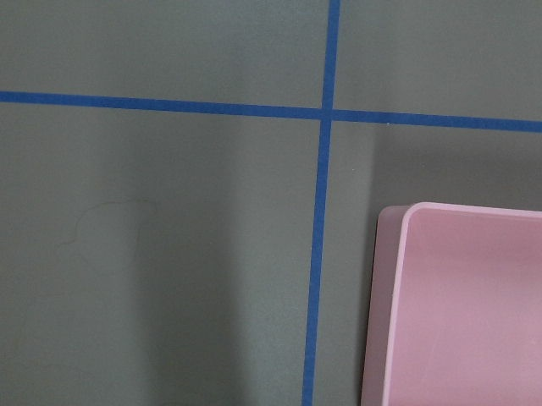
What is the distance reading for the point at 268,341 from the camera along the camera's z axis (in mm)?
373

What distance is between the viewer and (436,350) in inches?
14.44

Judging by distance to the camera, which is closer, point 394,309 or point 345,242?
point 394,309

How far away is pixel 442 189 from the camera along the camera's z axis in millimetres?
361

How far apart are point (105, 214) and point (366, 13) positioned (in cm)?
30.4

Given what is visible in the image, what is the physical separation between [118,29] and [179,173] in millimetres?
144

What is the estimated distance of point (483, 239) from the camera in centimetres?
36.0

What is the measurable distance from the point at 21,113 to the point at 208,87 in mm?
179

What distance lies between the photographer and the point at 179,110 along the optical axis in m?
0.363

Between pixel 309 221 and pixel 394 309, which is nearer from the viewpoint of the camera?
pixel 394 309

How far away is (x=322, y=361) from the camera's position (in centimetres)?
37.3

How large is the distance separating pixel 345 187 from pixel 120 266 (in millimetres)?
226

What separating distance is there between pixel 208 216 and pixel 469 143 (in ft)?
0.818

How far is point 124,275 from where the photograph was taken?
1.226 ft

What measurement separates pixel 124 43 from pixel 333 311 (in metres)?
0.317

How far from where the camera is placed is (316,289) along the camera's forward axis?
369mm

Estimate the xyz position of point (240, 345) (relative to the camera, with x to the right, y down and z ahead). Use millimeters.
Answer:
(-31, 138, 374)

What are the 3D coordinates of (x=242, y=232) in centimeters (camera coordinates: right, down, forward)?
(-2.8, 2.9, 36.9)

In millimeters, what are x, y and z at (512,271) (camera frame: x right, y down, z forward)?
(222, 64, 361)

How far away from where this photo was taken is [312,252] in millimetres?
368

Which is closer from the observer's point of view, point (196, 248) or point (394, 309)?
point (394, 309)
